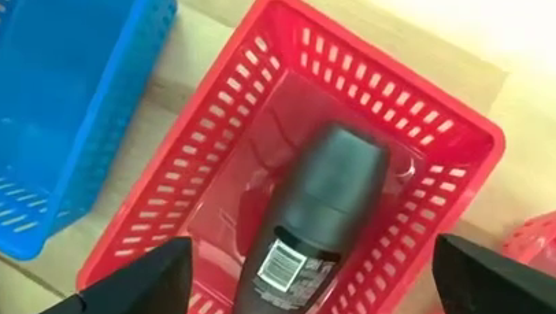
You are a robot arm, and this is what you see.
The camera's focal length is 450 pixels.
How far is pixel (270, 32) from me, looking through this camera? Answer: approx. 20.0 cm
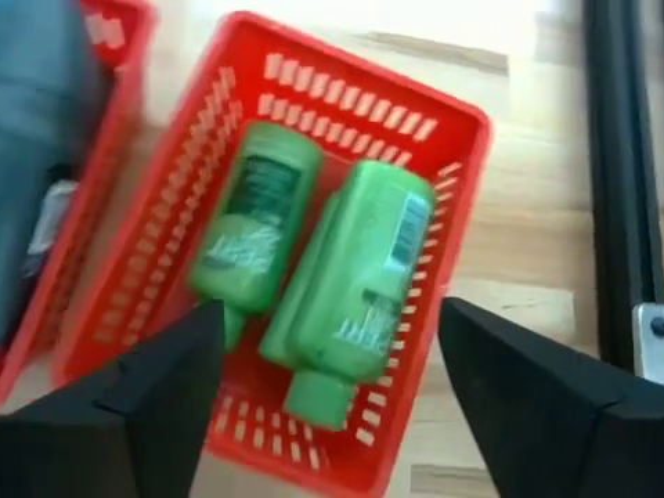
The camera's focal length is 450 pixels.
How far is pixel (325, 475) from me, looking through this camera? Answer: approx. 15.0 cm
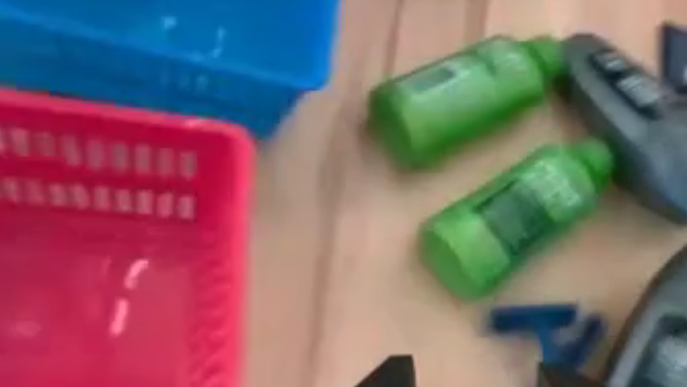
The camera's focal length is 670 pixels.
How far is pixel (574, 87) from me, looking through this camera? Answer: approx. 31.0 cm
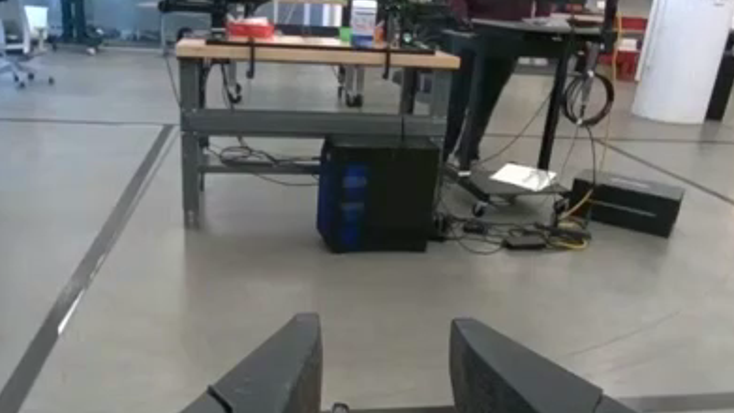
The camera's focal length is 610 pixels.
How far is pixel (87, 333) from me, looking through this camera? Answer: approx. 194.5 cm
